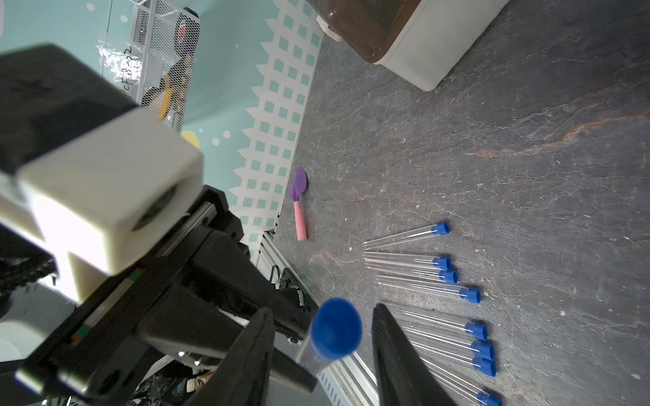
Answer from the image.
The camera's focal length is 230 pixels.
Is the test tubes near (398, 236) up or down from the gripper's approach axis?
down

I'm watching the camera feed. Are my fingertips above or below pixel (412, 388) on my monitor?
above

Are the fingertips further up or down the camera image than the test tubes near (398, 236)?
down

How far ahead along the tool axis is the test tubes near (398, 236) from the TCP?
around 0.254 metres

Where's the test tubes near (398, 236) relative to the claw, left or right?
right

